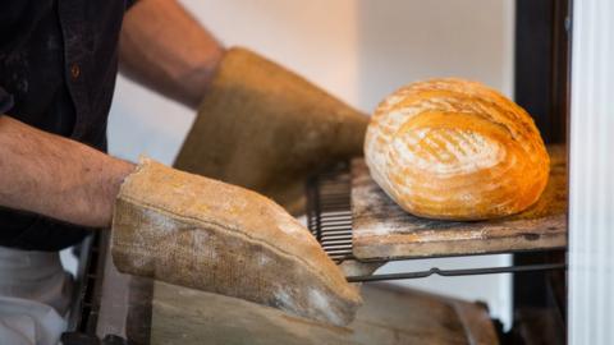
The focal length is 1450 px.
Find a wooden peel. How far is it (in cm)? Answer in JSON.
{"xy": [454, 235], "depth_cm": 178.4}
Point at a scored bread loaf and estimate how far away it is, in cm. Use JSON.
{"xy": [456, 151], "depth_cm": 180.6}
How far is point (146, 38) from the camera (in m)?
2.364
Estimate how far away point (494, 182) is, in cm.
179.7
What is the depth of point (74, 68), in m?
1.929
